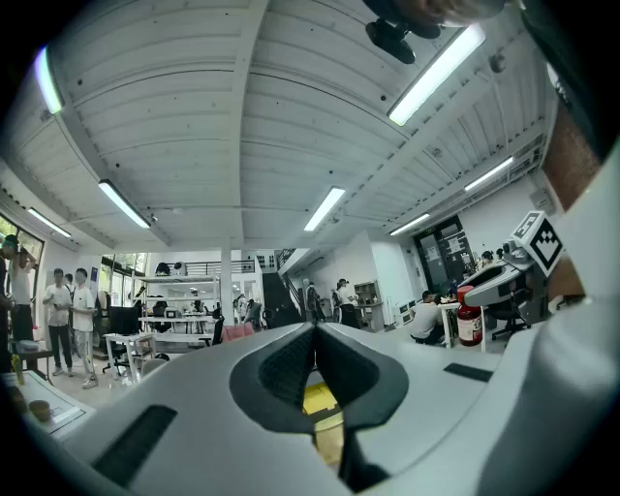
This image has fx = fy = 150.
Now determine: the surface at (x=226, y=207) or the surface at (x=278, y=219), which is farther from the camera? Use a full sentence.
From the camera's viewpoint, the farther of the surface at (x=226, y=207) and the surface at (x=278, y=219) is the surface at (x=278, y=219).
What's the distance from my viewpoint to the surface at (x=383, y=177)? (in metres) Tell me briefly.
The surface at (x=383, y=177) is at a depth of 2.08 metres.
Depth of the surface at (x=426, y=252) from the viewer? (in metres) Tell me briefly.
The surface at (x=426, y=252) is at a depth of 4.66 metres.
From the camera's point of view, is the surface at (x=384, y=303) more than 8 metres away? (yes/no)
No
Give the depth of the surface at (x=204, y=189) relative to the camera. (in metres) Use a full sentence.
Relative to the camera, the surface at (x=204, y=189) sits at a depth of 1.82 metres.
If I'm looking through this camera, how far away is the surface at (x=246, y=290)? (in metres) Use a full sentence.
Relative to the camera, the surface at (x=246, y=290) sits at a depth of 7.82 metres.
